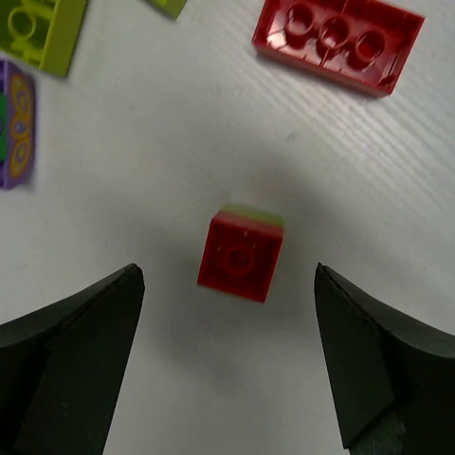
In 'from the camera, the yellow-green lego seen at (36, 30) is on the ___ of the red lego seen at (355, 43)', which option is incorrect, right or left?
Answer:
right
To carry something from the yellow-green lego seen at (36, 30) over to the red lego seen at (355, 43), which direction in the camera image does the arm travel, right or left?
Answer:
right
